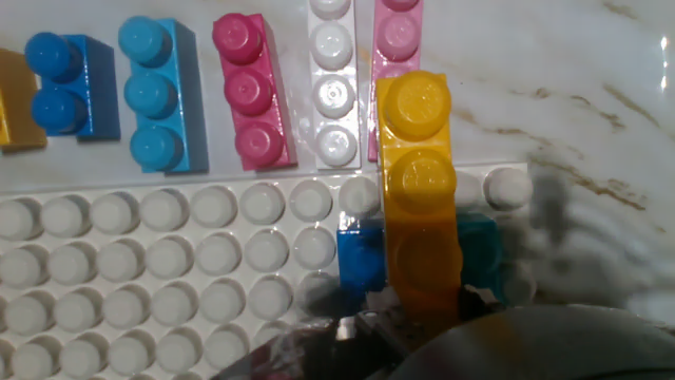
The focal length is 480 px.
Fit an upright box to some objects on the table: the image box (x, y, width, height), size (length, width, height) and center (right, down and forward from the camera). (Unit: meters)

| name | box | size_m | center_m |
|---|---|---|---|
| light pink toy brick | [212, 14, 84, 157] | [0.091, 0.033, 0.056] | [-0.050, -0.059, 0.309] |

